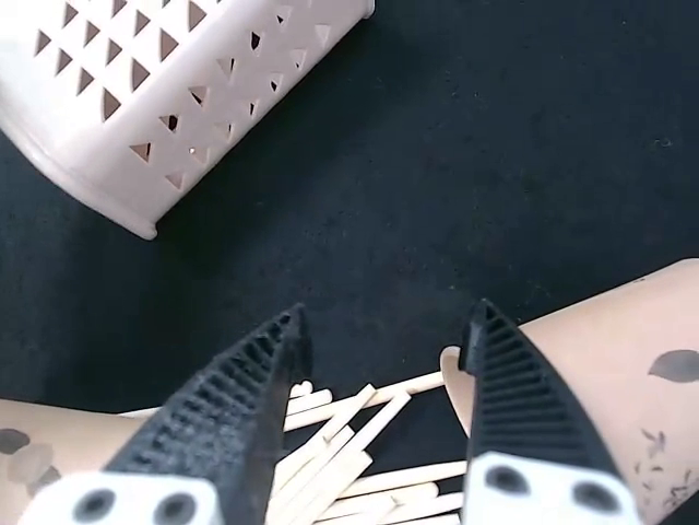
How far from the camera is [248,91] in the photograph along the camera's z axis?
0.219m

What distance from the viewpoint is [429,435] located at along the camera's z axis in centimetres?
19.5

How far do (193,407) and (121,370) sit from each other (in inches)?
6.14

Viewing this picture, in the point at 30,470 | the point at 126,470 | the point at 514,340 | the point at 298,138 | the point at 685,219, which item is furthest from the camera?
the point at 298,138

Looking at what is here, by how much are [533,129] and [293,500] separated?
0.613 feet

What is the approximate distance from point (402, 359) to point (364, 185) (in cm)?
8.2

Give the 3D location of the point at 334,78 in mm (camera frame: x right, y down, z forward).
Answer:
(-4, -91, 254)

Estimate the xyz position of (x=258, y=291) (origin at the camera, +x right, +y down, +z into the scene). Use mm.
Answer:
(-39, 16, 229)

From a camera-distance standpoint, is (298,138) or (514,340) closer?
(514,340)

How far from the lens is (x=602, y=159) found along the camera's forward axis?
0.215 meters

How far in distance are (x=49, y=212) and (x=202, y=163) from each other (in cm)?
10.2

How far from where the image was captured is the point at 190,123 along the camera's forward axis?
208 mm

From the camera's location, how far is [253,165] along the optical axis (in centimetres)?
24.9

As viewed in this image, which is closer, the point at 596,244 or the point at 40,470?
the point at 40,470

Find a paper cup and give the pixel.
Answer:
[612, 361]

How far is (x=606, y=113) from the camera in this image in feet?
0.725

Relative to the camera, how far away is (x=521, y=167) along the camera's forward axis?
221 mm

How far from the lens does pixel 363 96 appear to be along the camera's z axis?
9.75 inches
